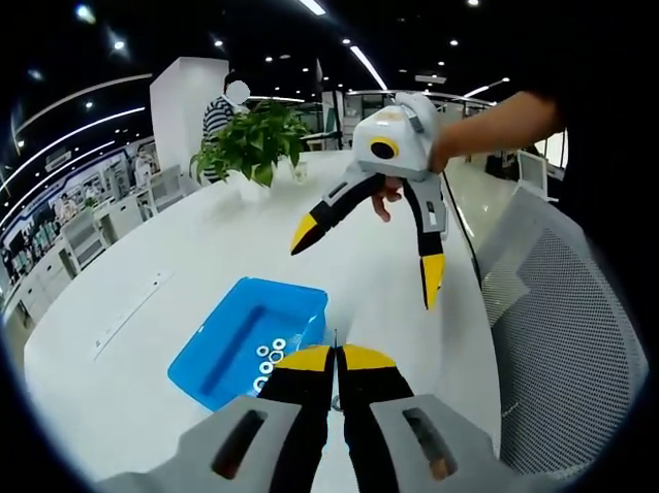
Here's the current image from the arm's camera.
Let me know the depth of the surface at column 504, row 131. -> Approx. 17.4cm
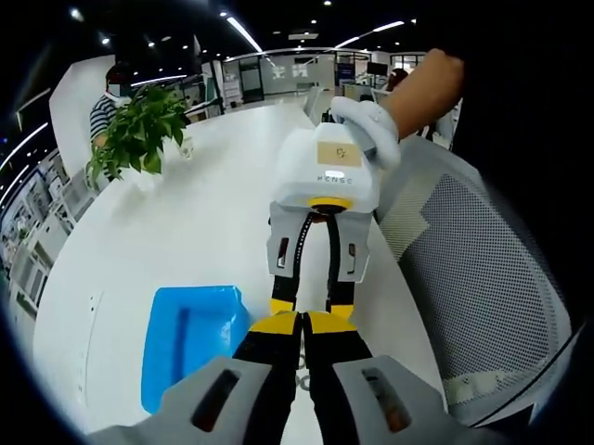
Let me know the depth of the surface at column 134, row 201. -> Approx. 47.9cm
